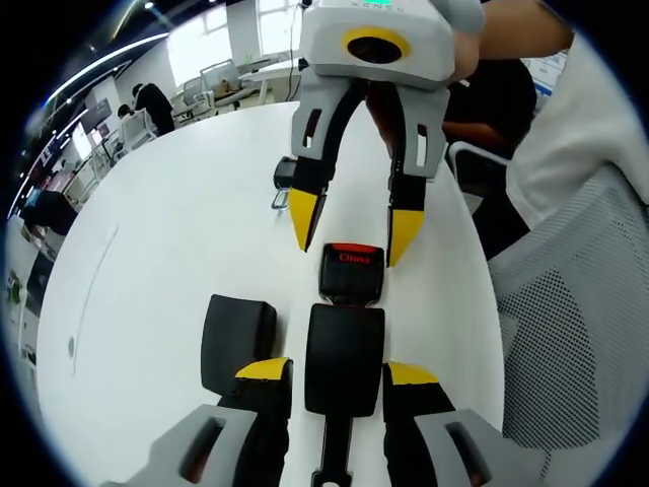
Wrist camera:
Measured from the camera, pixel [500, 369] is 12.7 cm away.
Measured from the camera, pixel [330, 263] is 15.7 cm away.
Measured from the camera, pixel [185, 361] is 13.6 cm away.
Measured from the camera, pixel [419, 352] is 14.4 cm away.
